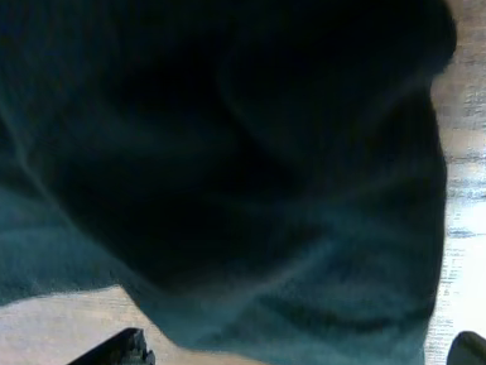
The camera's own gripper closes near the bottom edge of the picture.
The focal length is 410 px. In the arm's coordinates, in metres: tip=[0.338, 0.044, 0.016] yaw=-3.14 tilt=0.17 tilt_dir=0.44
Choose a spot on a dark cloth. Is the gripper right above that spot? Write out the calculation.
Dark cloth: pixel (168, 143)
Going straight down, the gripper lands at: (302, 328)
Error right in the image: about -0.027 m
Error up in the image: about 0.047 m
Image right, in the arm's axes = (cos(yaw), sin(yaw)) = (cos(-3.14), sin(-3.14)) = (-1.000, -0.002)
Image up, in the arm's axes = (-sin(yaw), cos(yaw)) = (0.002, -1.000)
Move = error right * image right + error up * image up = -0.027 * (-1.000, -0.002) + 0.047 * (0.002, -1.000) = (0.027, -0.047) m
New position = tip + move = (0.338, 0.044) + (0.027, -0.047) = (0.365, -0.003) m
Distance to move = sqrt(0.027^2 + (-0.047)^2) = 0.054 m
Lined up (within 0.02 m)? 0.054 >= 0.02, so no
